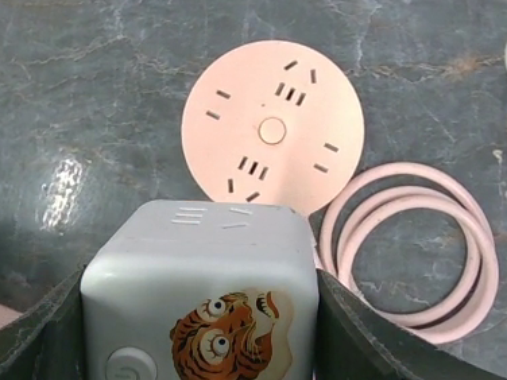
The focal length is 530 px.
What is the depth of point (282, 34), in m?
0.317
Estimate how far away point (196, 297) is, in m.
0.121
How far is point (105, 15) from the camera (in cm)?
32.3
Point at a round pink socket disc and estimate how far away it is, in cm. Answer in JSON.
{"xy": [274, 130], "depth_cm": 28.8}
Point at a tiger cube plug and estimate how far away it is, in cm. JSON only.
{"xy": [200, 297], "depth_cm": 12.1}
